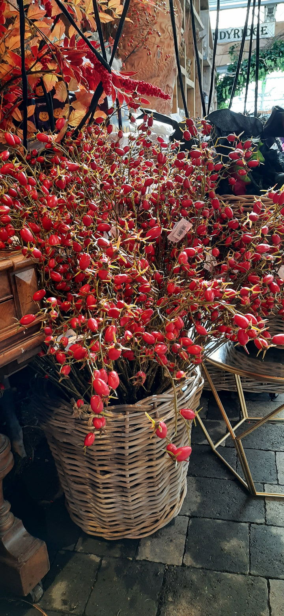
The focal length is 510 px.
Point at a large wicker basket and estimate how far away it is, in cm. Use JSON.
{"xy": [120, 462], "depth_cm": 152.7}
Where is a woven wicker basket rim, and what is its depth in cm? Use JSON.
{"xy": [137, 405], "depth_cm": 144.0}
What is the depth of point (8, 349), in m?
1.099
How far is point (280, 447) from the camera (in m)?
2.152
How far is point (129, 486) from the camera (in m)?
1.554
